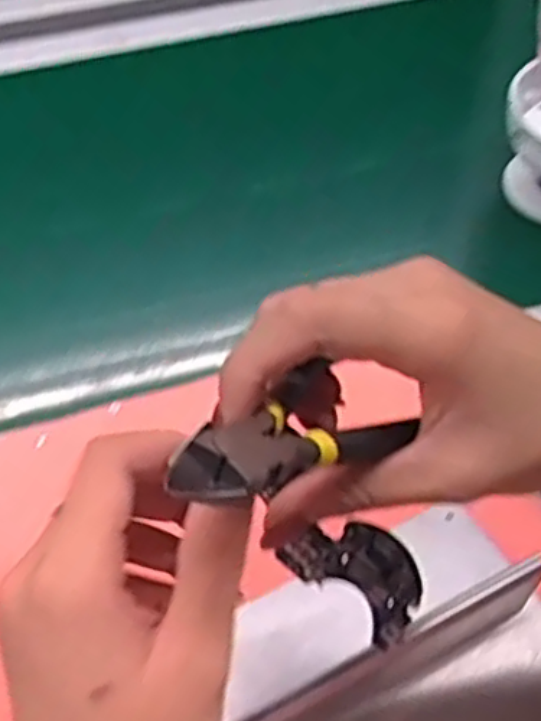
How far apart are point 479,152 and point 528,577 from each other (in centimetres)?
49.8

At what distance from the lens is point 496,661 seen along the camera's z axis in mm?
462

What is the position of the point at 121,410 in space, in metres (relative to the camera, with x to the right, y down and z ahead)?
(-0.095, 0.032, 0.567)

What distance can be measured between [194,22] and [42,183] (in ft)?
0.689

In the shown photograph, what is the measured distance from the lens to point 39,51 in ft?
2.771

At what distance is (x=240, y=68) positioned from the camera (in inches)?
33.26

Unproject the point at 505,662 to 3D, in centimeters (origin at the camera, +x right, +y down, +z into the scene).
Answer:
(12.2, 15.7, 46.2)

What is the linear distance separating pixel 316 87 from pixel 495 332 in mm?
631

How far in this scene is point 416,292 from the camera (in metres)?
0.260

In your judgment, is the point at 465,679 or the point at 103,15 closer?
the point at 465,679

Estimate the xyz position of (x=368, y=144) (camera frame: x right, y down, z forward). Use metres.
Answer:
(0.087, -0.192, 0.849)

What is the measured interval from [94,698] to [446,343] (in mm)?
137

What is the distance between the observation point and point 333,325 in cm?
24.5

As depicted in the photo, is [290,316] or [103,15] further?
[103,15]

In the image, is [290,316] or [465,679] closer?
[290,316]

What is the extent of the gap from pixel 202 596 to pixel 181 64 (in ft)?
2.239

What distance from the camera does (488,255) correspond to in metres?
0.908

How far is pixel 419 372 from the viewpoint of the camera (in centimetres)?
25.9

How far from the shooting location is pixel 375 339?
0.818 feet

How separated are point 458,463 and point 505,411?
0.020 m

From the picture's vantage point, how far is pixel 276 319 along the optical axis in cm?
24.3

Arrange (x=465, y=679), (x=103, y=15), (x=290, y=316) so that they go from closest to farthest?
(x=290, y=316) → (x=465, y=679) → (x=103, y=15)

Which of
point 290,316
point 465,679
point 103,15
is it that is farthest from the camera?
point 103,15
